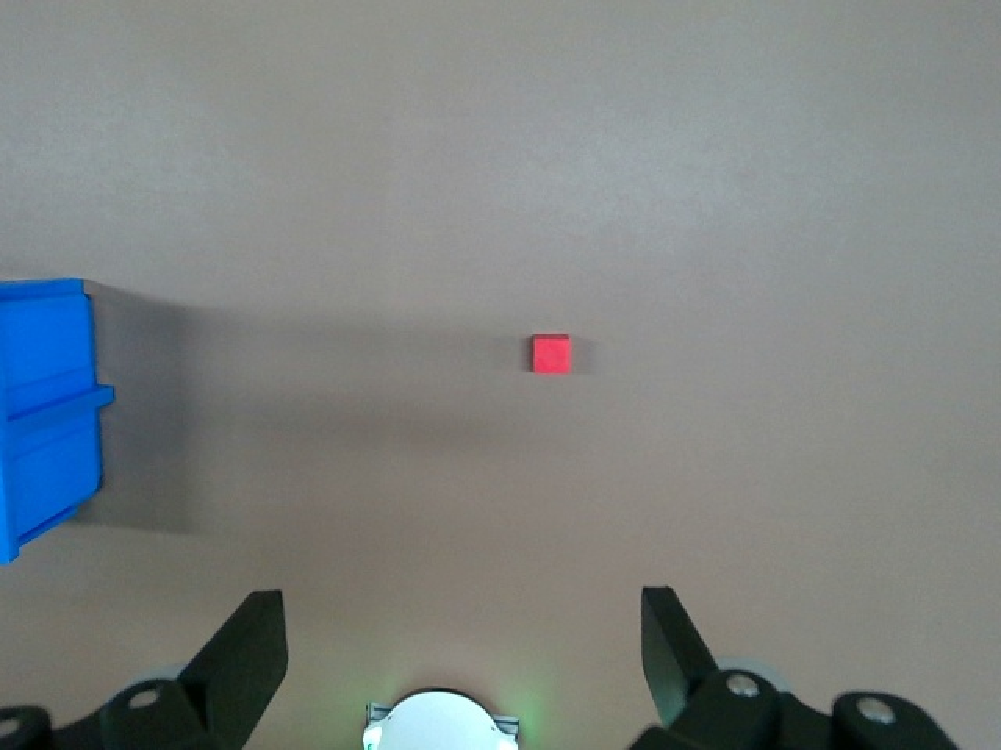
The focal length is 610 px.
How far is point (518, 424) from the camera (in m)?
0.65
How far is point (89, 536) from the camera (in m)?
0.70
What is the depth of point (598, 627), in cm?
70.4
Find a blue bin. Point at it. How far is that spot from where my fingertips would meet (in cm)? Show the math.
Where the fingertips would meet: at (464, 597), depth ≈ 16.4 cm
Blue bin: at (53, 397), depth ≈ 59.4 cm
Ahead = object depth - fingertip depth = 59.4 - 16.4 = 43.0 cm
Right of the fingertips ≈ -43.6 cm
Down from the fingertips ≈ -4.0 cm
Distance = √(ahead² + right² + down²) = √(43.0² + (-43.6)² + (-4.0)²) = 61.4 cm
